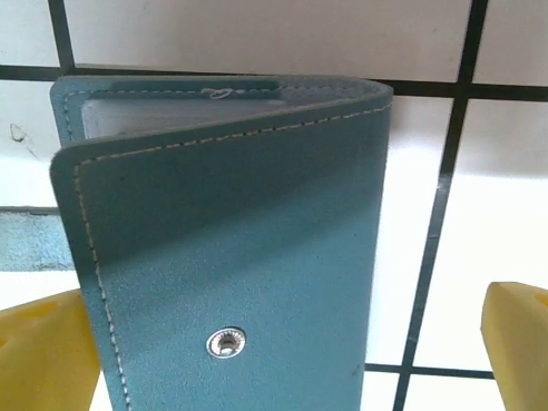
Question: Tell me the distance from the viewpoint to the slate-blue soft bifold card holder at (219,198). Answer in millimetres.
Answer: About 83 mm.

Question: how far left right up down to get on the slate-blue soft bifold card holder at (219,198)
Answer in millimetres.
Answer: Left: 14 mm, up: 27 mm.

